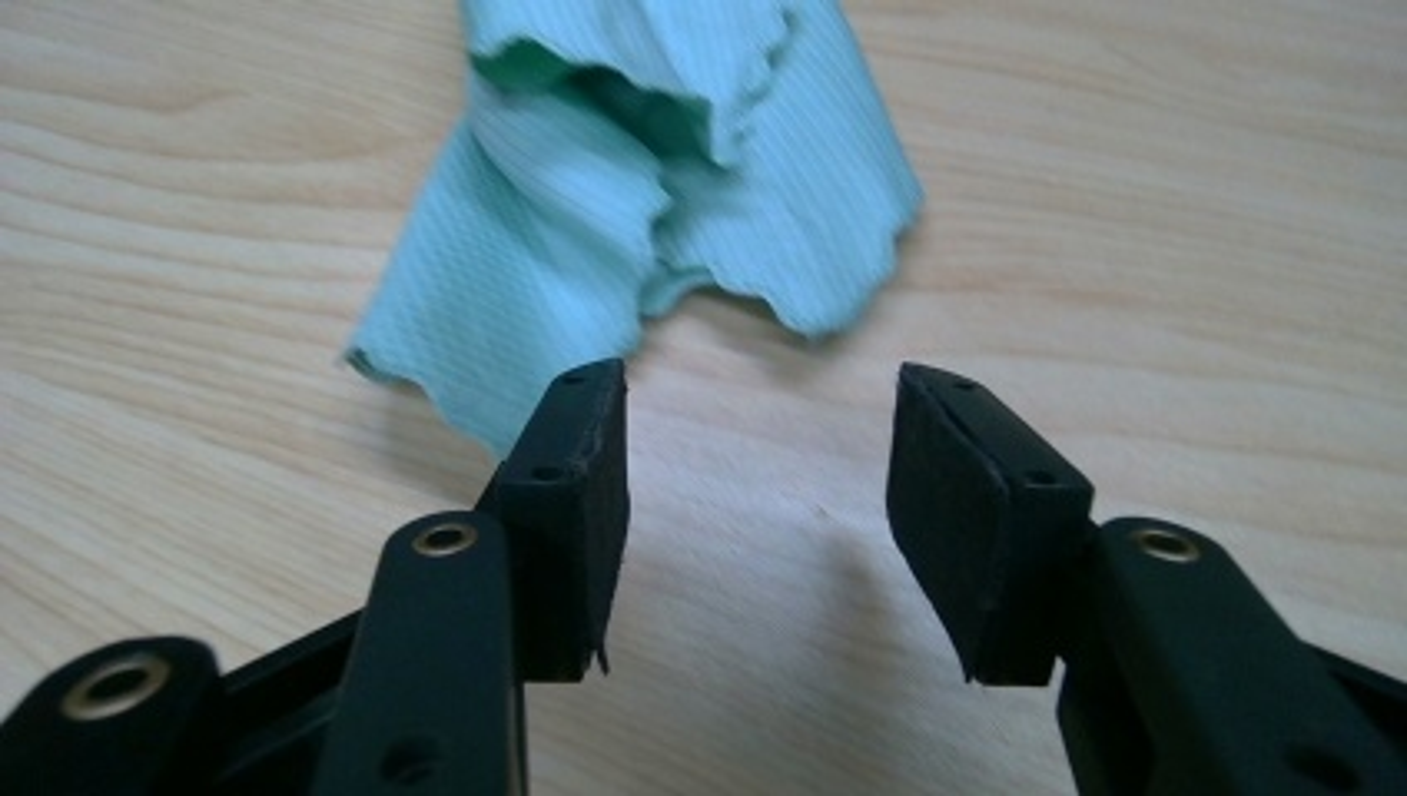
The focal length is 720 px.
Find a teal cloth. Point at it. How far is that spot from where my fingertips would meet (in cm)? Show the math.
Where the fingertips would meet: at (759, 439), depth ≈ 11.2 cm
Teal cloth: at (671, 160), depth ≈ 14.9 cm
Forward = object depth - fingertip depth = 14.9 - 11.2 = 3.7 cm
Right of the fingertips ≈ -1.5 cm
Down from the fingertips ≈ -5.5 cm
Total distance = √(forward² + right² + down²) = √(3.7² + (-1.5)² + (-5.5)²) = 6.8 cm
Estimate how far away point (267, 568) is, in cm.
11.7
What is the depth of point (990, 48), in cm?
19.3
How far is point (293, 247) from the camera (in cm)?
15.5
